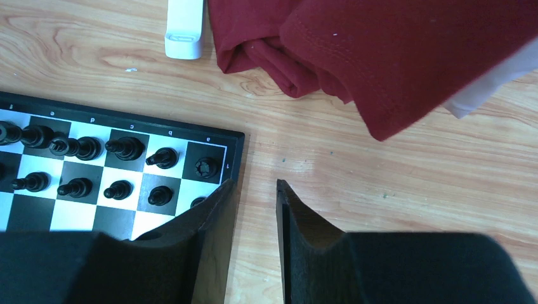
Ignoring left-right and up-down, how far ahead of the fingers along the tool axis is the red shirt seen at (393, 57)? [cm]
2 centimetres
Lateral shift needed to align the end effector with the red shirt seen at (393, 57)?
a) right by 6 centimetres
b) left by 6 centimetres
a
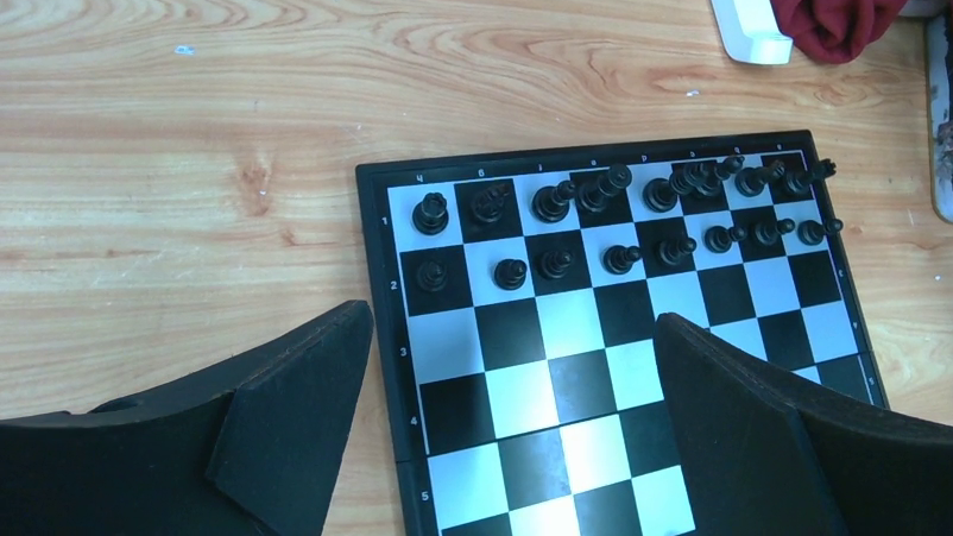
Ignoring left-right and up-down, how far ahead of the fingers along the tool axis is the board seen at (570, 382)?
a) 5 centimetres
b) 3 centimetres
b
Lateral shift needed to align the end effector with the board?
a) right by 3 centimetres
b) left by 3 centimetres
a
